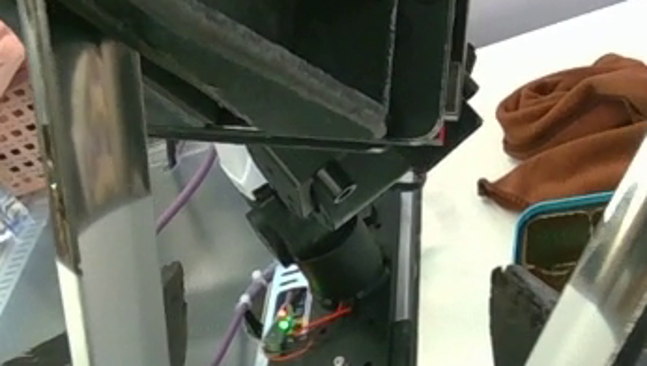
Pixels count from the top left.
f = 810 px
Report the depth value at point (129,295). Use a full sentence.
The distance between the lens and point (129,295) is 0.089 metres.
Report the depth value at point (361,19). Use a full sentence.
The distance between the lens and point (361,19) is 0.128 metres.
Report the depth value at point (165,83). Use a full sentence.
The distance between the lens and point (165,83) is 0.111 metres.
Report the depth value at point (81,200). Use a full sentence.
The distance between the lens and point (81,200) is 0.082 metres.
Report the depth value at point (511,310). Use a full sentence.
The distance between the lens and point (511,310) is 0.133 metres.
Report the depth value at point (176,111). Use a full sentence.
The distance between the lens and point (176,111) is 0.127 metres.
